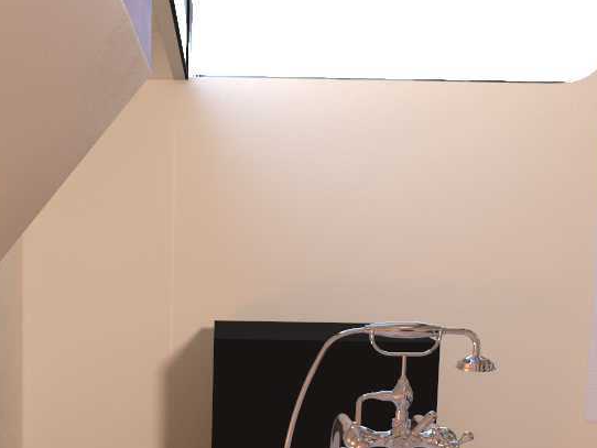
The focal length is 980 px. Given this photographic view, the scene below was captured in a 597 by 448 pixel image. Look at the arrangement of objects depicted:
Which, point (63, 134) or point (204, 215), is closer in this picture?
point (63, 134)

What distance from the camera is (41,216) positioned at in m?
4.74

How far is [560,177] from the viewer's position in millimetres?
4955

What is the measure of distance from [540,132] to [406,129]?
65 centimetres

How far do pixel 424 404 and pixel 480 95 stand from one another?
70.8 inches

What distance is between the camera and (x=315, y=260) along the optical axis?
15.9ft

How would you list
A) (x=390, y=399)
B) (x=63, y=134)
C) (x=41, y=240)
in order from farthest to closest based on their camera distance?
(x=41, y=240) > (x=63, y=134) > (x=390, y=399)

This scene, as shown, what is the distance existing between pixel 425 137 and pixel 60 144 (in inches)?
122

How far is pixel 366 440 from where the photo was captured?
172cm

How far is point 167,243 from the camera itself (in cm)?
479

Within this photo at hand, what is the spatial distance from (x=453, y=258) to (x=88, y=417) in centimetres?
198

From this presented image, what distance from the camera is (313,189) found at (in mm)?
4856

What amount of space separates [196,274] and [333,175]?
83cm

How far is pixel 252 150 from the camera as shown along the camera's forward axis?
4837mm

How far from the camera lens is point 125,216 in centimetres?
478

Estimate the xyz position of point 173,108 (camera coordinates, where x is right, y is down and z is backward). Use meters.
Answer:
(-0.61, -0.56, -4.81)

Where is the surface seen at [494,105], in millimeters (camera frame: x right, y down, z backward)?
(943, -569, -4938)

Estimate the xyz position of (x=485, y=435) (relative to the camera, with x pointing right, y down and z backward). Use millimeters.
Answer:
(944, 1069, -4939)

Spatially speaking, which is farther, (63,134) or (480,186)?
(480,186)

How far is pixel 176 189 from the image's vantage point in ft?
15.7

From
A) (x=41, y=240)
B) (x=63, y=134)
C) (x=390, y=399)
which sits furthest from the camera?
(x=41, y=240)

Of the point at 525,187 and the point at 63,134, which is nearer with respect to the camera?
the point at 63,134

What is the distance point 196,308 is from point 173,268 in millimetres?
232
